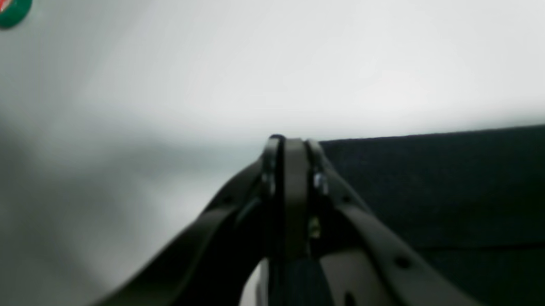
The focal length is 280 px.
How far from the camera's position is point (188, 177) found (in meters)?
0.251

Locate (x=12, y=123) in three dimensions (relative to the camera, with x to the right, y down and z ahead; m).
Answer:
(-0.259, -0.029, 0.293)

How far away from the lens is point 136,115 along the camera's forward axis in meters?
0.270

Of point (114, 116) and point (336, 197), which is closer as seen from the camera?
point (336, 197)

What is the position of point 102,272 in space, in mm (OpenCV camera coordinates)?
(-148, 105, 250)

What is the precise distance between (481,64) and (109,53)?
0.338 meters

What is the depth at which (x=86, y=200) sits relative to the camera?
0.263m

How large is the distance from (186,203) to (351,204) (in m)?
0.194

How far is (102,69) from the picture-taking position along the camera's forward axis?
11.22 inches

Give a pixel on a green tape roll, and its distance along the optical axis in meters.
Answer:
(6, 0), 0.322 meters

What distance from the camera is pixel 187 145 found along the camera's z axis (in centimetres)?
25.6

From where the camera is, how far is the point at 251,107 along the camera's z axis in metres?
0.251

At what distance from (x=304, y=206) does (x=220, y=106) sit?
180 millimetres

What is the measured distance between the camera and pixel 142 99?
272 millimetres

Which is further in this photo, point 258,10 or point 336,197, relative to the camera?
point 258,10

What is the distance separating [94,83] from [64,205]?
0.118 meters

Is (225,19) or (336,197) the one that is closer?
(336,197)

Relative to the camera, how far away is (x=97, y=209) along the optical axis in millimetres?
260
